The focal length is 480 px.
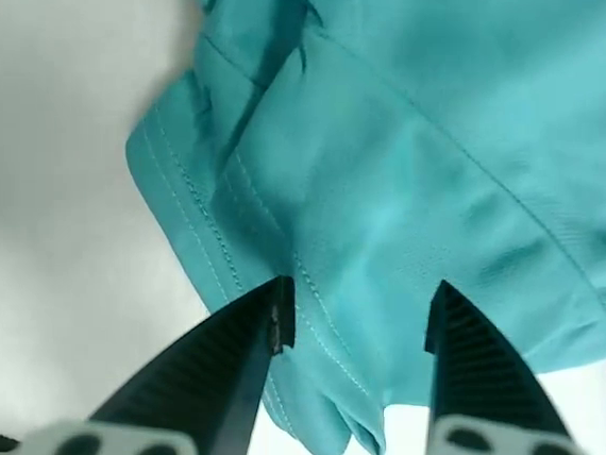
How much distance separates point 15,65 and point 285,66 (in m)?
0.075

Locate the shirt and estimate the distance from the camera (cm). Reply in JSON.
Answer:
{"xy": [449, 129], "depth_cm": 13.6}

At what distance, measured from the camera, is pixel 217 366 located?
0.098 m

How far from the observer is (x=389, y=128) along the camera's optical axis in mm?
135

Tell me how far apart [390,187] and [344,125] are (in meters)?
0.023

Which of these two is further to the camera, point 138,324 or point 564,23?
point 138,324

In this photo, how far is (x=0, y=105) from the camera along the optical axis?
0.456ft

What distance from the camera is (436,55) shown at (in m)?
0.131

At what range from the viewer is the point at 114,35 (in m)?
0.132

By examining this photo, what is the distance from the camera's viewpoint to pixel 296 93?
13.2 centimetres

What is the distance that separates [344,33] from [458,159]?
0.049 meters

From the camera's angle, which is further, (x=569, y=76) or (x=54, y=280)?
(x=54, y=280)

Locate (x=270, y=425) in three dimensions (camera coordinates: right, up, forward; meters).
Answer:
(-0.012, -0.074, 0.180)

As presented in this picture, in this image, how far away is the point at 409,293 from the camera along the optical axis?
15.4 cm

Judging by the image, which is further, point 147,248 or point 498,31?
point 147,248

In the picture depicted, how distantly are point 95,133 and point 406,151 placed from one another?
0.091 m

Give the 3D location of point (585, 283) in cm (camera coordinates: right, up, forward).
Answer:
(9.1, -1.8, 15.1)

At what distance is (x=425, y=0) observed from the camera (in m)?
0.127
